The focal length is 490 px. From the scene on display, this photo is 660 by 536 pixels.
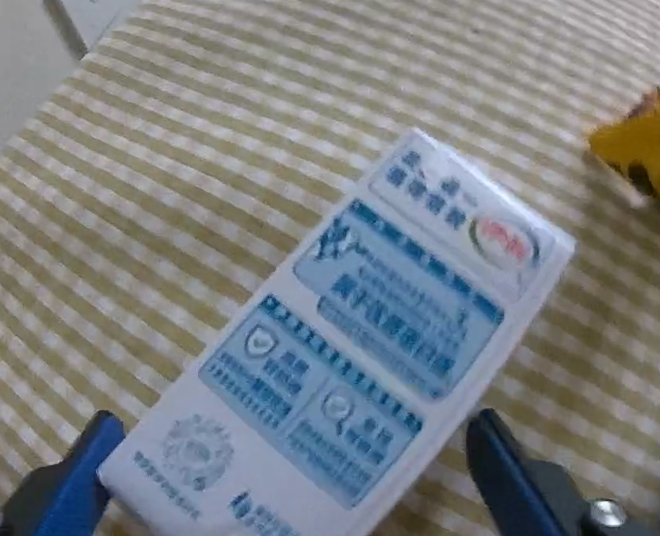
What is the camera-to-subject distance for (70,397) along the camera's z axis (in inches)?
5.28

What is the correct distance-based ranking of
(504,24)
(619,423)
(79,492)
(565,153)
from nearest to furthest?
(79,492) → (619,423) → (565,153) → (504,24)

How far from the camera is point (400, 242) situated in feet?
0.348

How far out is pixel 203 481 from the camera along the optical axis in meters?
0.089

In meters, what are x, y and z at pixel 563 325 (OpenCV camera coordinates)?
(0.072, 0.017, 0.137)

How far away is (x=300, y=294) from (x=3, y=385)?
0.115 m

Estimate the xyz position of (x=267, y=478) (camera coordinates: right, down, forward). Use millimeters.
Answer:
(-12, 41, 89)

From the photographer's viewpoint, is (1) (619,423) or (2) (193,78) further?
(2) (193,78)

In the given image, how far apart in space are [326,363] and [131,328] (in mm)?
75

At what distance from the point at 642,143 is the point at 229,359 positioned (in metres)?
0.146

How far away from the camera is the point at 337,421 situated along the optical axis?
93mm

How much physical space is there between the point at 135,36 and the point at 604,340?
0.724ft

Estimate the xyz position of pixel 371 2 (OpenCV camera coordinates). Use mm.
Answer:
(19, -115, 189)

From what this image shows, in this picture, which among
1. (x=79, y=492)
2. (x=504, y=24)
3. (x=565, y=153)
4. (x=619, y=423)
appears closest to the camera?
(x=79, y=492)

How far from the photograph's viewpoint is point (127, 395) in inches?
5.28

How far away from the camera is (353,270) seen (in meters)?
0.104

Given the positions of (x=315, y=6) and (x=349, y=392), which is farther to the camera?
(x=315, y=6)

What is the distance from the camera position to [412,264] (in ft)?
0.342

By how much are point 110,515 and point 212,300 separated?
7.4cm

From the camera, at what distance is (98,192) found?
0.160 metres

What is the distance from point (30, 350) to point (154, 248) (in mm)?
56

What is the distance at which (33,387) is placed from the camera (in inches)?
5.32

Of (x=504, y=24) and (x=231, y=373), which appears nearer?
(x=231, y=373)
